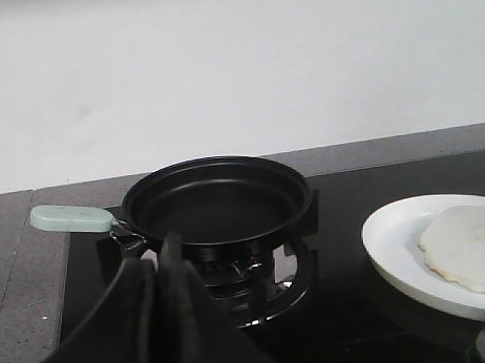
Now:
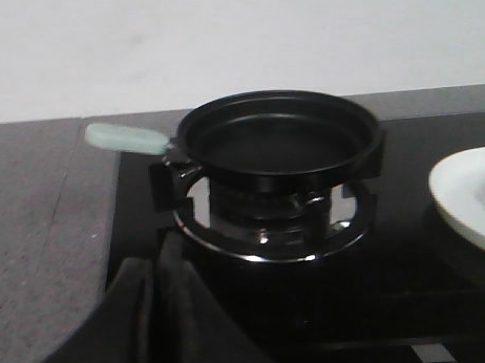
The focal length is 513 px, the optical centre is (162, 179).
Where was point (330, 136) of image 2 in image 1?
[267, 199]
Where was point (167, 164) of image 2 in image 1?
[114, 238]
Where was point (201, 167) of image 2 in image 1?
[146, 240]
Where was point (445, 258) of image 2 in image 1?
[383, 311]
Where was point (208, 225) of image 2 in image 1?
hidden
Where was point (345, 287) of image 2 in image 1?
[292, 351]
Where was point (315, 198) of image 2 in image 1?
[255, 264]
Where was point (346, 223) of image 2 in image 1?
[289, 283]
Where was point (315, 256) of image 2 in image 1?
[260, 320]
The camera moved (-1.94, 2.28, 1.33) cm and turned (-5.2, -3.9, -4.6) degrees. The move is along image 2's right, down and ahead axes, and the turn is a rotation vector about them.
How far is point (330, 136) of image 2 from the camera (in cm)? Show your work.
Match in image 1: (267, 199)
Lens distortion: small
Corrected for the turn = (267, 199) rotated by (5.2, 3.9, 4.6) degrees = (304, 162)
Parallax in x = 304 - 330 = -26 px
Pixels from centre = 304 - 162 = 142 px
Depth = (focal length * move right - pixels from centre * move ahead) / parallax = (513 * (-1.94) - 142 * 1.33) / (-26) = (-995.22 - 188.86) / (-26) = -1184.08 / (-26) = 45.5 cm
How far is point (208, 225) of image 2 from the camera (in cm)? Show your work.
Match in image 1: hidden, so can't triangulate
Depth: about 44.8 cm
